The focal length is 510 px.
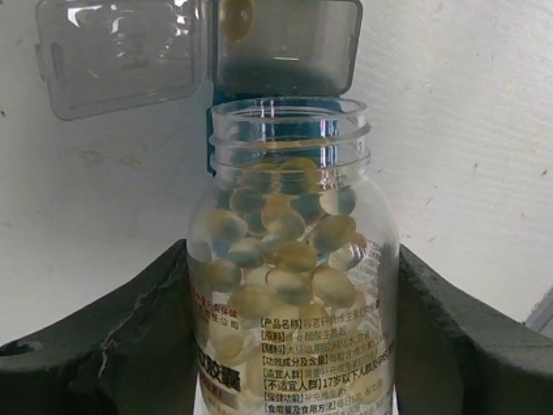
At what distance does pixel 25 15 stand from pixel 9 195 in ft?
0.205

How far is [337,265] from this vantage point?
0.104m

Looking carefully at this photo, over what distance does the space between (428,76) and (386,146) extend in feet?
0.091

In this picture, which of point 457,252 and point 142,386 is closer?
point 142,386

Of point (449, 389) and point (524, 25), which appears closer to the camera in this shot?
point (449, 389)

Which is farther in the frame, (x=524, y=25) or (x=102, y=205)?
(x=102, y=205)

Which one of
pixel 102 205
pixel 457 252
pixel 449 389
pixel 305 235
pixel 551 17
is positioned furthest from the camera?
pixel 457 252

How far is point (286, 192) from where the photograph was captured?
10.6cm

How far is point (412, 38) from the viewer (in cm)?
15.5

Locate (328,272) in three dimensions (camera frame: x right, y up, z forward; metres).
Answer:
(0.010, -0.013, 0.104)

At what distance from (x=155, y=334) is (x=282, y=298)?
0.025 metres

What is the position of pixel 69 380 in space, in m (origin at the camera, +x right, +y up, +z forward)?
(-0.025, -0.021, 0.064)

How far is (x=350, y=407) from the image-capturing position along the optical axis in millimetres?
111

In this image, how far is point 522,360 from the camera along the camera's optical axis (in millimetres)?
63

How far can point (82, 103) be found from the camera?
11.7 cm

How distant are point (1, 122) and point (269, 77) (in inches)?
3.41

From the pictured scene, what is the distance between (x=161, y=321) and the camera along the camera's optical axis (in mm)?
99

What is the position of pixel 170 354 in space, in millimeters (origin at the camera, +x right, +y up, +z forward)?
(-22, -30, 106)

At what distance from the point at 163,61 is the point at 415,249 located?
0.128m

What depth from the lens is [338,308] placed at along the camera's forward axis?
0.344 ft

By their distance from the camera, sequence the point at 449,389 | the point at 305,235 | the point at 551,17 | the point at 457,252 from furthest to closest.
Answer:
the point at 457,252 → the point at 551,17 → the point at 305,235 → the point at 449,389

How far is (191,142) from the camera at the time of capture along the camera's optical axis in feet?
0.557

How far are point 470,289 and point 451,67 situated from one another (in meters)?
0.105
